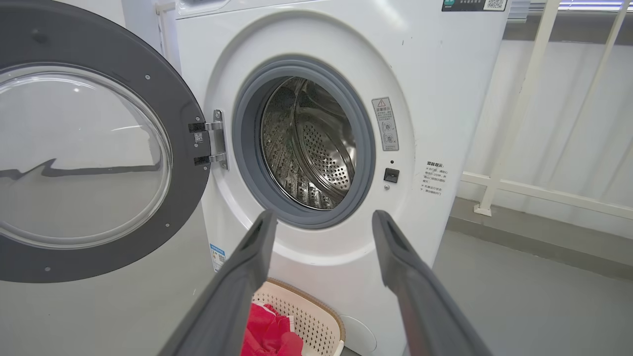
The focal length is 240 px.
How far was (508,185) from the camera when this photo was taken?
1.088 metres

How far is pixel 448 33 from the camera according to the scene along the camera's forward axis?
28.8 centimetres

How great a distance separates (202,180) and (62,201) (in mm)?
243

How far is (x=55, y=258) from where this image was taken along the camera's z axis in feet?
1.399

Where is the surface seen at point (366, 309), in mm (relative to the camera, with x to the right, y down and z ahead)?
(107, 236, 507)

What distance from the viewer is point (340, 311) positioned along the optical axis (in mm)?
548

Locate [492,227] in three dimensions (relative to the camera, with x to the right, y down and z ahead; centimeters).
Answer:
(77.5, 13.1, 105.0)

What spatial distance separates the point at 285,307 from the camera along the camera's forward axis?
617mm

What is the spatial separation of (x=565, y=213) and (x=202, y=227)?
1.687 m

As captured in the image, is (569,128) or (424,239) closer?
(424,239)

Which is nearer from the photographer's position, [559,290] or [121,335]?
[121,335]

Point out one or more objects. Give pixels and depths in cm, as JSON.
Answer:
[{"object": "white railing", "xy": [524, 94], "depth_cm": 93.9}, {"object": "low grey kerb", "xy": [519, 232], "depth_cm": 101.9}, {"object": "drum", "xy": [317, 149], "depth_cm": 87.6}]

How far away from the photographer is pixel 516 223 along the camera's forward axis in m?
1.079

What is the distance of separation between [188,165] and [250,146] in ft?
0.474

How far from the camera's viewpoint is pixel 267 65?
44.9 centimetres

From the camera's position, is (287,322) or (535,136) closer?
(287,322)

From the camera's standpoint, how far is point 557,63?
93.8 cm

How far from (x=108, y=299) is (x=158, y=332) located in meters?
0.231
